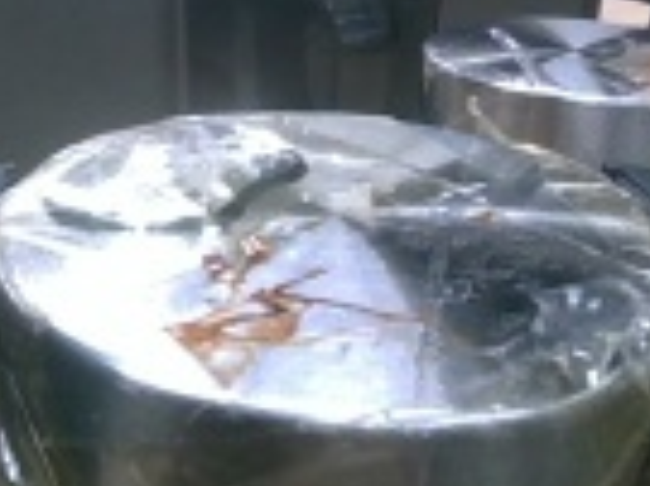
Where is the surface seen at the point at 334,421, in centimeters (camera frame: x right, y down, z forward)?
(0.0, 1.0, 6.3)

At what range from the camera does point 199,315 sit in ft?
0.238

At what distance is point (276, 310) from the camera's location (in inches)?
2.90

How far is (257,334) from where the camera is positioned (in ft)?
0.231

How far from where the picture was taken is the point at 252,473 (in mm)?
64

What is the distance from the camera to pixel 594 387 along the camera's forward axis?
6.9 cm

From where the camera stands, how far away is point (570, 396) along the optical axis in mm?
68

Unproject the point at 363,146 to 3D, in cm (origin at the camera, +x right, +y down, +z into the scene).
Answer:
(0.4, -1.0, 10.4)

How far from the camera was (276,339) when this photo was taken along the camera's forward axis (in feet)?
0.230

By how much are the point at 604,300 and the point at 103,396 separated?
3.6 cm

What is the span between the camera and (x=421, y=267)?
0.081 m

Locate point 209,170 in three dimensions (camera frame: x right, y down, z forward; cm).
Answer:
(-1.1, -0.7, 9.4)

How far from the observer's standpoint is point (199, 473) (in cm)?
6.5
